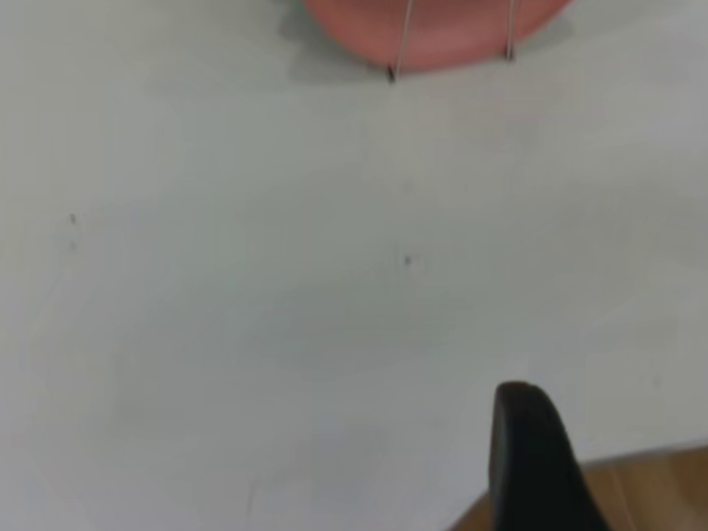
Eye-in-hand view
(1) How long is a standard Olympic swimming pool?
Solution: 50 metres
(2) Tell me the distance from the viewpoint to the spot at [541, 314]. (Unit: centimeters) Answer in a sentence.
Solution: The spot at [541, 314] sits 45.8 cm from the camera.
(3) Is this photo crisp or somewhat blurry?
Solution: The photo is somewhat blurry, with soft edges and little fine detail.
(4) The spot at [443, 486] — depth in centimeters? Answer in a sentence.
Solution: Along the camera's viewing axis, the spot at [443, 486] is 41.7 cm out.
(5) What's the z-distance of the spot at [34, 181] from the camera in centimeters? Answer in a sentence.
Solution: In this image, the depth of the spot at [34, 181] is roughly 50.2 cm.
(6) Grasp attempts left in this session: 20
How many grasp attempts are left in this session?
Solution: 20 grasp attempts
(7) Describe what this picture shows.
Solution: A pale, mostly bare surface with a rounded reddish-pink object partly in view at the top, a dark gripper finger at the bottom, and a patch of brown in the lower right corner.
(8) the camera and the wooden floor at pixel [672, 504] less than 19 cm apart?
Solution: no
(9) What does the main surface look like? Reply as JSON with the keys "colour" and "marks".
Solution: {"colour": "pale grey-white", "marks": "a few small dark specks"}
